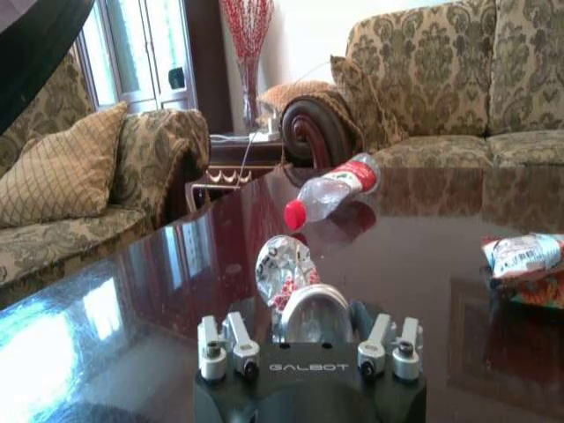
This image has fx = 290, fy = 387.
the spot at (211, 130) range from camera: 235.5 centimetres.
3D distance between the spot at (147, 350) and the spot at (211, 130): 225.2 centimetres.
the spot at (333, 231)/the spot at (125, 332) closer to camera: The spot at (125, 332).
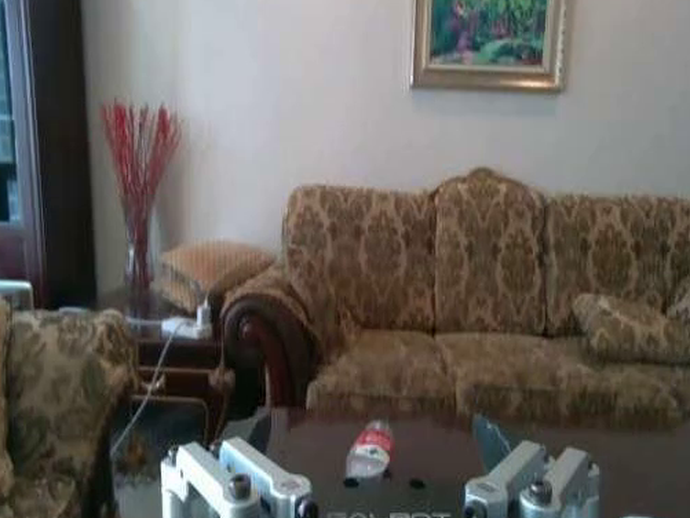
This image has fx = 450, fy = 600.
the bottle seen at (373, 451) range from camera: 88.9 centimetres.
3D distance between the bottle seen at (373, 451) and the spot at (258, 6): 206.3 centimetres.
the spot at (460, 120)/the spot at (176, 413) closer to camera: The spot at (176, 413).
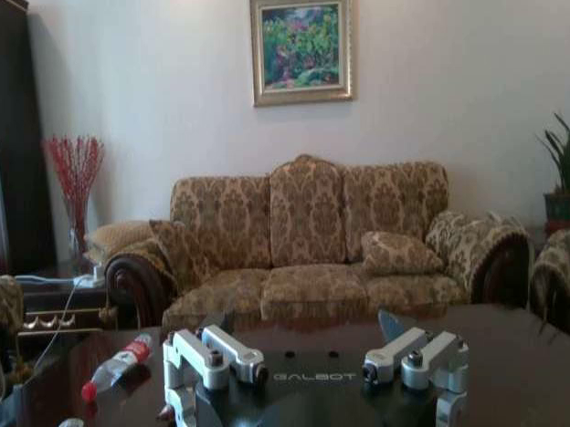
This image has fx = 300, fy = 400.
the framed painting seen at (302, 50) range from camera: 235.2 centimetres.
3D distance between the framed painting seen at (302, 50) and the spot at (396, 234): 130.4 centimetres.
the spot at (396, 234)/the spot at (538, 133) closer to camera: The spot at (396, 234).
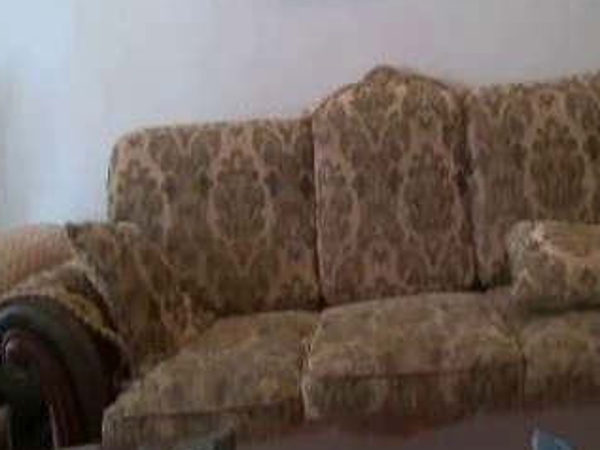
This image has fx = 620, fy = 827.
the spot at (388, 152) range from camera: 210.3 centimetres.
3D distance between the spot at (530, 208) and the spot at (394, 447): 120.5 centimetres.
the spot at (332, 290)/the spot at (542, 288) closer to camera: The spot at (542, 288).
